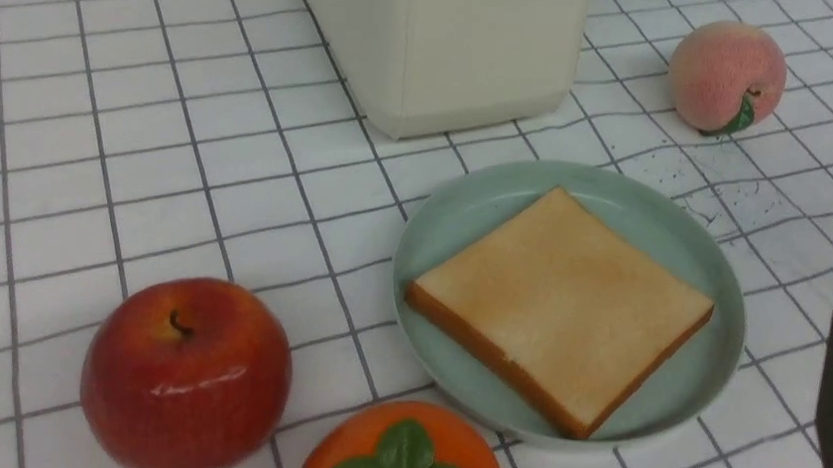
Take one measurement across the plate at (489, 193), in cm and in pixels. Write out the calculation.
True span ≈ 18.2 cm
Edge pixels: (395, 305), (742, 305)
Apparent span = 742 - 395 = 347 px
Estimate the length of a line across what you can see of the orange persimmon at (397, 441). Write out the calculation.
True span ≈ 6.3 cm
Edge pixels: (321, 441), (485, 441)
Apparent span = 485 - 321 = 164 px
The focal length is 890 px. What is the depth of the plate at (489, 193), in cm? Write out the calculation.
Depth = focal length · true span / apparent span = 890 · 18.2 / 347 = 46.7 cm
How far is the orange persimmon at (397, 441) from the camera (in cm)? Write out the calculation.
Depth = focal length · true span / apparent span = 890 · 6.3 / 164 = 34.2 cm
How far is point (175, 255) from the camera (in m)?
0.457
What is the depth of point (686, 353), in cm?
45.7
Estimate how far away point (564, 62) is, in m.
0.536
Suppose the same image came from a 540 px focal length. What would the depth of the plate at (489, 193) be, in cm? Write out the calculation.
Depth = focal length · true span / apparent span = 540 · 18.2 / 347 = 28.3 cm
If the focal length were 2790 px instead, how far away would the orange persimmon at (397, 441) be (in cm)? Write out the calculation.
Depth = focal length · true span / apparent span = 2790 · 6.3 / 164 = 107.2 cm
